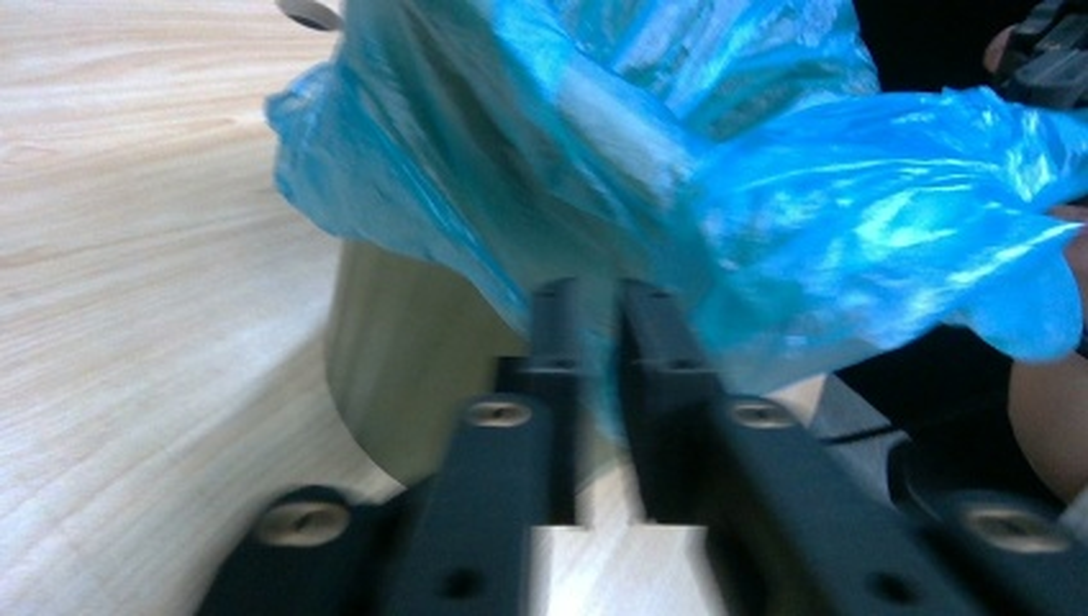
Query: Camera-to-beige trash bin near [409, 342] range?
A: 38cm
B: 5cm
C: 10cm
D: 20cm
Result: D
